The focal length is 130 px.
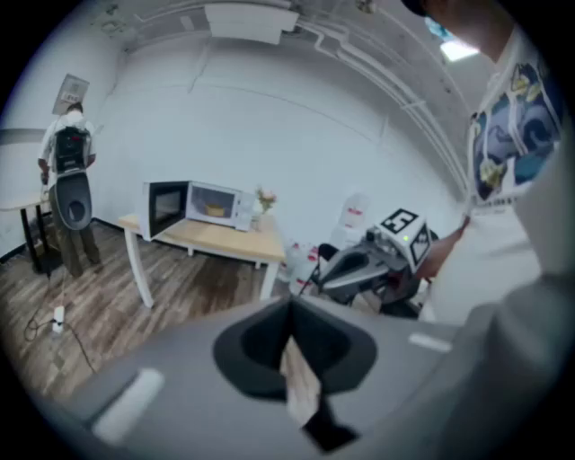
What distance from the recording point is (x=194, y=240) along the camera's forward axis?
0.581m

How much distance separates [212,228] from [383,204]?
230.6cm

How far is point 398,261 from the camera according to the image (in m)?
0.152

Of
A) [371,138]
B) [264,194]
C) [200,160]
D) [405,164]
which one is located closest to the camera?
[264,194]

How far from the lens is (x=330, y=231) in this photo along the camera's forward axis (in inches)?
72.13

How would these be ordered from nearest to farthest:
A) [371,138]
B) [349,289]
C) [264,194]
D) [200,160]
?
[349,289]
[264,194]
[200,160]
[371,138]

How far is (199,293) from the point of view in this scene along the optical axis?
1.092m

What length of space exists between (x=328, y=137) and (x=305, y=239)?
131.9 cm

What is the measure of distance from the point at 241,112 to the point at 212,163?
64.7 centimetres

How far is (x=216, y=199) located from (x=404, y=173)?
2.783 m

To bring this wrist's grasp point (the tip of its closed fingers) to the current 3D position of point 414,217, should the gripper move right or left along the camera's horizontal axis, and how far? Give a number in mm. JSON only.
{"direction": "right", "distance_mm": 176}

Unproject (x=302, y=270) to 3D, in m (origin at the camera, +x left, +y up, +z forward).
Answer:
(-0.165, -0.496, 1.575)

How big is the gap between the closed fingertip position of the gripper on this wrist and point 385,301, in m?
0.187

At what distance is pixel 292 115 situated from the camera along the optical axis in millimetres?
1266

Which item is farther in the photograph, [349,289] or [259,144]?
[259,144]

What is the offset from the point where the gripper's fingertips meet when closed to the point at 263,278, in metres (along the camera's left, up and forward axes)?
(0.321, -0.572, 1.527)

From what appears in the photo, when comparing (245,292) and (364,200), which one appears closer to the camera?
(245,292)

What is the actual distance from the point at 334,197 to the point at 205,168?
1582 millimetres

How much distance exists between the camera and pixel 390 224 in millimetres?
183

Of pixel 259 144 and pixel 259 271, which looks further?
pixel 259 271

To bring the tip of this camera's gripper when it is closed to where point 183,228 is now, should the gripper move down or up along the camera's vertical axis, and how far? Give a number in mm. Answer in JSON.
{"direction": "up", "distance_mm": 58}

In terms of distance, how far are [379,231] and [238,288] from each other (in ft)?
4.834

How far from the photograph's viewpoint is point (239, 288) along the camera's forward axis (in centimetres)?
134.7

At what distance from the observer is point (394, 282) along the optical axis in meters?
0.162

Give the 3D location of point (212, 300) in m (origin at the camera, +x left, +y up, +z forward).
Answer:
(0.708, -0.663, 1.082)

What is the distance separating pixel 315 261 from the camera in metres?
1.490

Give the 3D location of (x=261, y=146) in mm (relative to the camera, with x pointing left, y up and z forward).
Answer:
(288, 898, 1322)
